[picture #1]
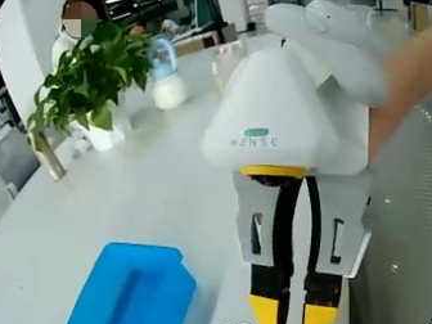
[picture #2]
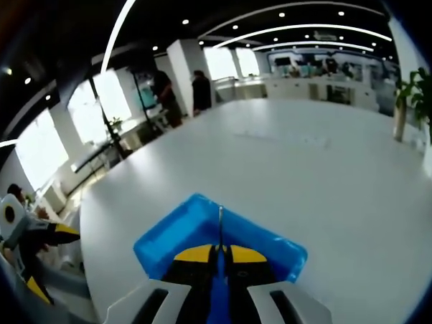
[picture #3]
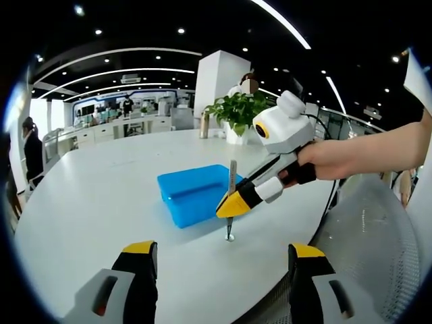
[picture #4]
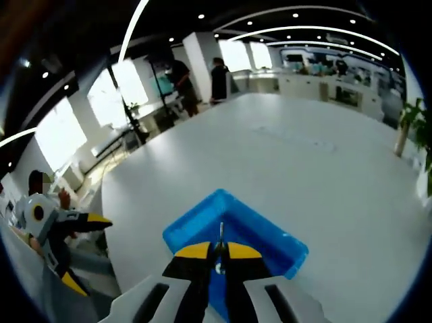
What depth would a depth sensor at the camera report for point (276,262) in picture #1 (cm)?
Along the camera's viewing axis, point (276,262) in picture #1 is 16.0 cm out.

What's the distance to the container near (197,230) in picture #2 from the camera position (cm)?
Relative to the camera, the container near (197,230) in picture #2 sits at a depth of 21.6 cm.

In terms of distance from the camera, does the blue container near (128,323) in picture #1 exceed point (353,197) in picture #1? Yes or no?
Yes.

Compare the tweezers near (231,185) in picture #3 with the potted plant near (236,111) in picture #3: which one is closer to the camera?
Of the tweezers near (231,185) in picture #3 and the potted plant near (236,111) in picture #3, the camera is closer to the tweezers.

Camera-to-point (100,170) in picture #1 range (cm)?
The estimated depth of point (100,170) in picture #1 from the camera is 65.1 cm.

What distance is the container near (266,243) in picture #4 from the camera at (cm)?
The container near (266,243) in picture #4 is at a depth of 18.7 cm.

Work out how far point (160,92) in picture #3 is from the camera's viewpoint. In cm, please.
Along the camera's viewing axis, point (160,92) in picture #3 is 411.1 cm out.

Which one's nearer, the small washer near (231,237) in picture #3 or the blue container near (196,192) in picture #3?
Between the small washer near (231,237) in picture #3 and the blue container near (196,192) in picture #3, the lens is nearest to the small washer.

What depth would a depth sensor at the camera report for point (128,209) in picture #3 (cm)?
The distance between the lens and point (128,209) in picture #3 is 25.1 cm.

